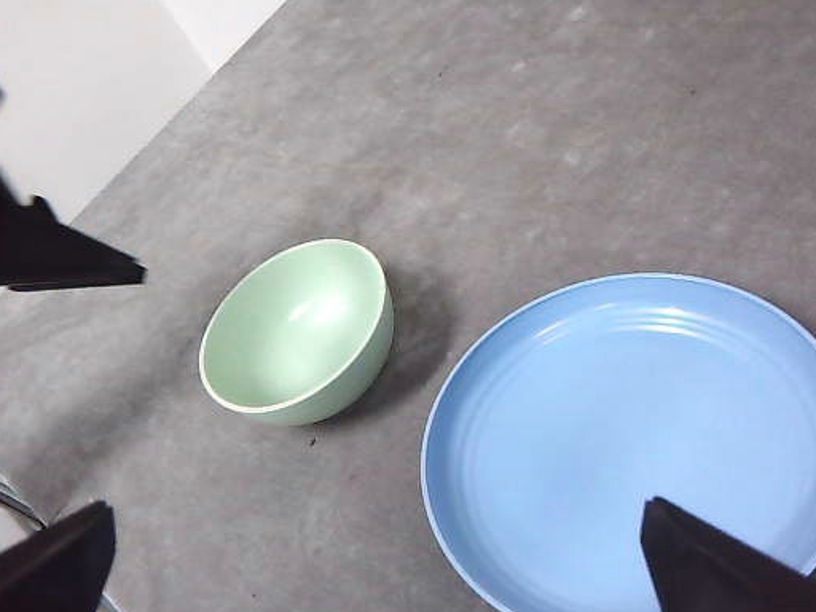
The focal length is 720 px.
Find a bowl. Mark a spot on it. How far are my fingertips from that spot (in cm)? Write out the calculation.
Where the fingertips would meet: pixel (383, 522), depth ≈ 12.3 cm
Bowl: pixel (295, 343), depth ≈ 51.7 cm
Ahead = object depth - fingertip depth = 51.7 - 12.3 = 39.4 cm
Right of the fingertips ≈ -6.0 cm
Down from the fingertips ≈ -3.4 cm
Straight-line distance = √(ahead² + right² + down²) = √(39.4² + (-6.0)² + (-3.4)²) = 40.0 cm
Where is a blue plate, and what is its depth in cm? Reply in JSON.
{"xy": [625, 391], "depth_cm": 37.9}
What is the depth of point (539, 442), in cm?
38.4
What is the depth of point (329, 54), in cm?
76.1
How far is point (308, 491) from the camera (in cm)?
44.0
